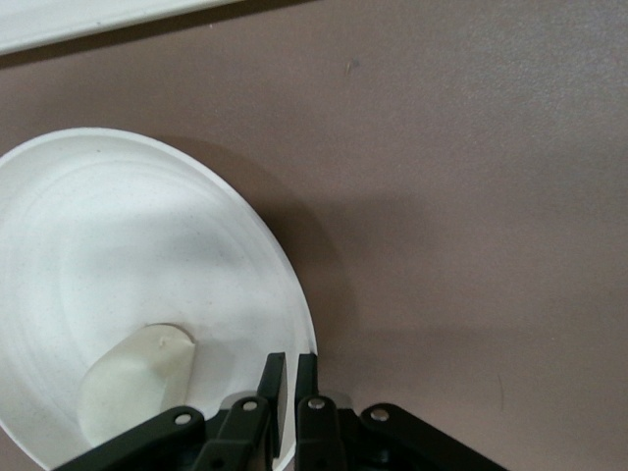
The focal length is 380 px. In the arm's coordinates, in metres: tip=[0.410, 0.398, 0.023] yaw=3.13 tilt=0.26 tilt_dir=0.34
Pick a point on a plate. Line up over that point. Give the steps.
Plate: at (125, 235)
Going straight down, the gripper lands at: (305, 348)
Error right in the picture: about -0.088 m
Error up in the picture: about 0.055 m
Picture right, in the arm's axes = (cos(yaw), sin(yaw)) = (cos(3.13), sin(3.13)) = (-1.000, 0.012)
Picture up, in the arm's axes = (-sin(yaw), cos(yaw)) = (-0.012, -1.000)
Move = error right * picture right + error up * picture up = -0.088 * (-1.000, 0.012) + 0.055 * (-0.012, -1.000) = (0.087, -0.056) m
New position = tip + move = (0.410, 0.398) + (0.087, -0.056) = (0.497, 0.342) m
Distance to move = sqrt(0.087^2 + (-0.056)^2) = 0.103 m
Lined up already (within 0.02 m)? 0.103 >= 0.02, so no
